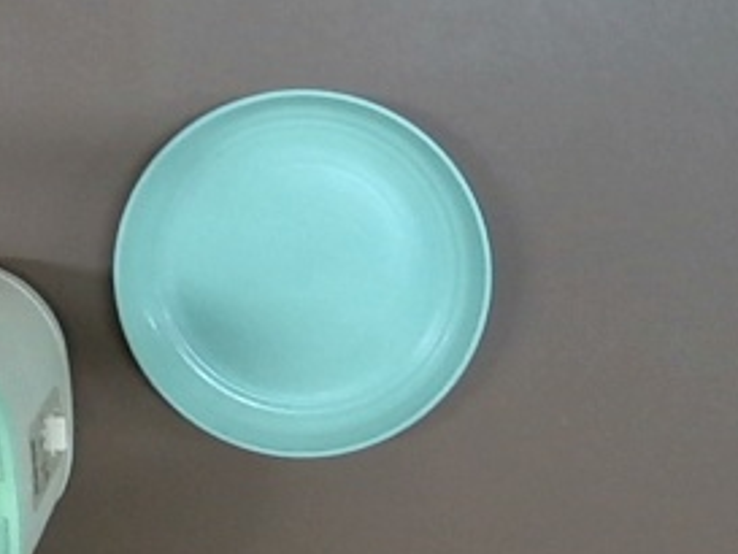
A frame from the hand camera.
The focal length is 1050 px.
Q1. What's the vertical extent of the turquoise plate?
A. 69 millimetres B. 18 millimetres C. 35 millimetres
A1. B

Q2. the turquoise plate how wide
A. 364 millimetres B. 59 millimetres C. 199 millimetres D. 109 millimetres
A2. C

